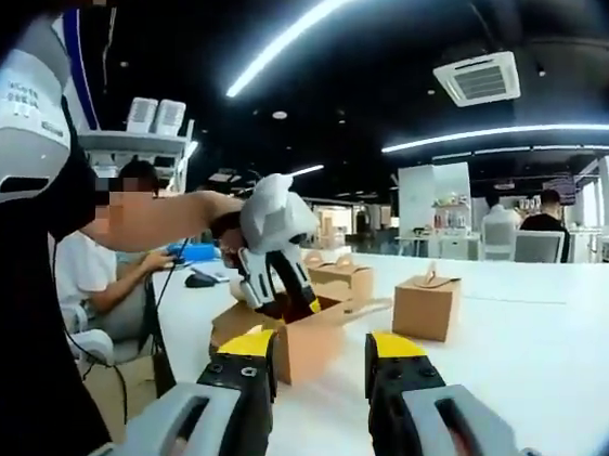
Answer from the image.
**Hey, which is nearer the camera, the spot at pixel (x=391, y=171) or the spot at pixel (x=307, y=40)?**
The spot at pixel (x=307, y=40)

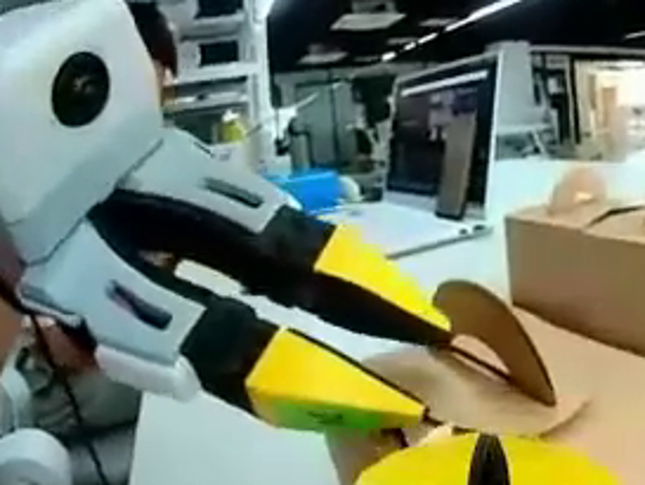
**Hey, which is nearer the camera, the spot at pixel (x=216, y=237) or the spot at pixel (x=530, y=254)?**
The spot at pixel (x=216, y=237)

